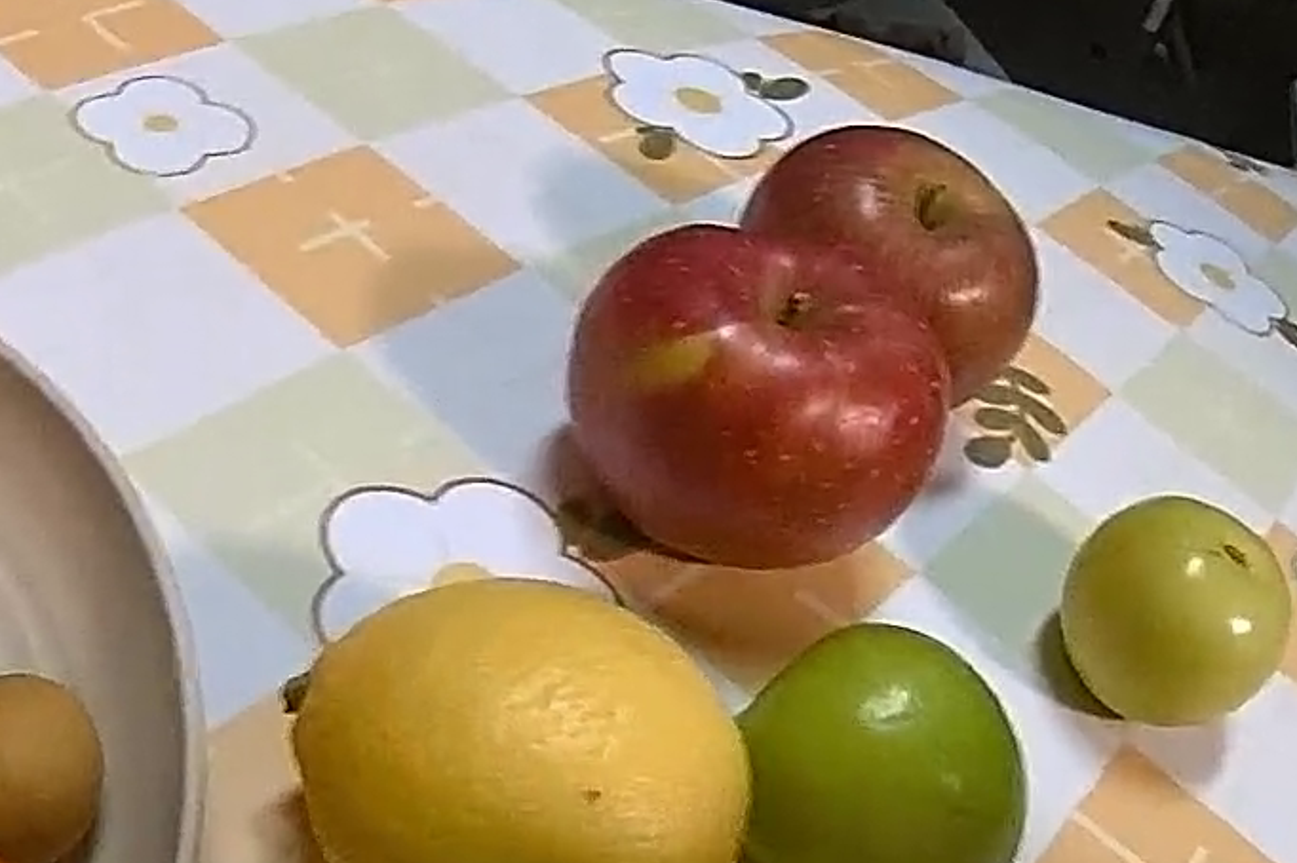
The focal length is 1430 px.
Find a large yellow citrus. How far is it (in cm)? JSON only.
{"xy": [504, 751], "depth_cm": 16.7}
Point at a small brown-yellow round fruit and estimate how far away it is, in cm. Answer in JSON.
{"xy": [19, 744], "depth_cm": 16.4}
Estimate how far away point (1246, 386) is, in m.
0.403
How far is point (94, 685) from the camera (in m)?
0.190
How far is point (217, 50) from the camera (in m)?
0.317
